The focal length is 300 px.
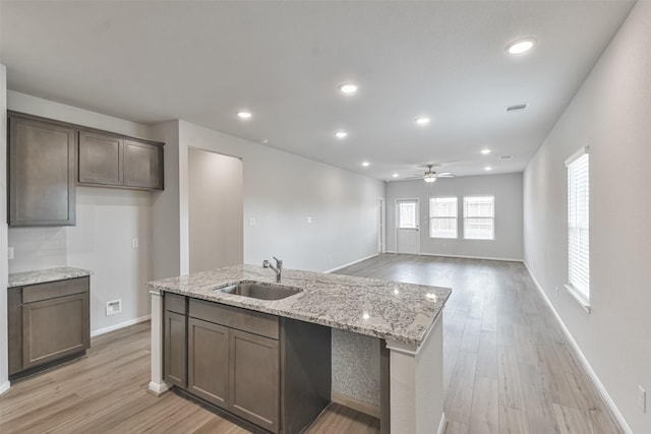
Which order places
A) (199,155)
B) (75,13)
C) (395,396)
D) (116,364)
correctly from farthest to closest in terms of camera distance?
(199,155) → (116,364) → (75,13) → (395,396)

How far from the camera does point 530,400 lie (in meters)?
2.34

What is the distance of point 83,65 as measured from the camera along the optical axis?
8.07ft

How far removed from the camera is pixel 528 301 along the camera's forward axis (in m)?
4.96

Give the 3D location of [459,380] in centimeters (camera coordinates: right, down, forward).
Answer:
(118, 144, 265)

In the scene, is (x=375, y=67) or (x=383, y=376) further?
(x=375, y=67)

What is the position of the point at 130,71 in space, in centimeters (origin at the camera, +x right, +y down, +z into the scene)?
(-166, -124, 256)

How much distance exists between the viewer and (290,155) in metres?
5.91

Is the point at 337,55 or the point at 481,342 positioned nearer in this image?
the point at 337,55

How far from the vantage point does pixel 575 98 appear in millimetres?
3053

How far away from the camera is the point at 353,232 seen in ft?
28.0

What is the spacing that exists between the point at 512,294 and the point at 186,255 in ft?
17.9

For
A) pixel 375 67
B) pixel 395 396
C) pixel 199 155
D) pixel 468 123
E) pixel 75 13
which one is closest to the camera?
pixel 395 396

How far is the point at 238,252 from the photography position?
4836mm

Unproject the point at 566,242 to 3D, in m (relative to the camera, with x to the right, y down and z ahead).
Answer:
(2.85, 0.30, 3.57)

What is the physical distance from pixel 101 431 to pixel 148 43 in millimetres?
2690

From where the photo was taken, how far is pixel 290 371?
1.87 metres

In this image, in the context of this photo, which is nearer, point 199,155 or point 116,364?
point 116,364

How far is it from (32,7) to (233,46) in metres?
1.14

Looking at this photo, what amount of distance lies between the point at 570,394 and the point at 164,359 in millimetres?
3284

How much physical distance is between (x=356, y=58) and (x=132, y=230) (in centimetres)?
352

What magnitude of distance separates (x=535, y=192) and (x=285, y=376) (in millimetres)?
6335

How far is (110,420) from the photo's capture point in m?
2.14
